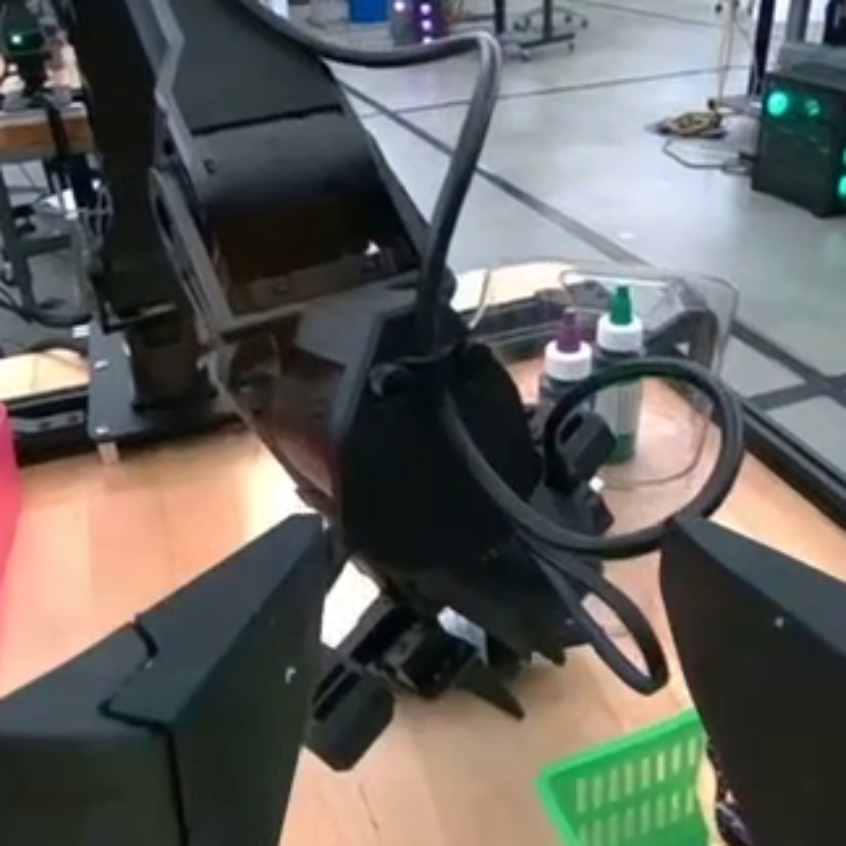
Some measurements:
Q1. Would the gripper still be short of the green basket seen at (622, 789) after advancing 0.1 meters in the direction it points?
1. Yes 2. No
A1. 1.

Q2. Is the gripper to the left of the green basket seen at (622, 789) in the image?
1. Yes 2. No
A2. 1.

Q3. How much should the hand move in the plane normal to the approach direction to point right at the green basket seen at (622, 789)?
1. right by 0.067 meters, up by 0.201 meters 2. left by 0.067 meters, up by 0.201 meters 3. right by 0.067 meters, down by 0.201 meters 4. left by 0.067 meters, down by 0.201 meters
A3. 3.

